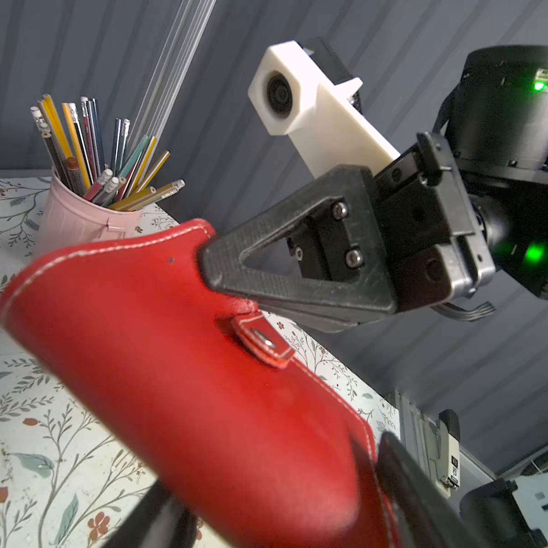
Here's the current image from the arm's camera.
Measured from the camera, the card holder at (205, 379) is 7.0 cm away.
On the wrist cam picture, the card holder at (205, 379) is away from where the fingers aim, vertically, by 3.6 cm up.
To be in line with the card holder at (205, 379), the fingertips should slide 1.8 cm to the left.
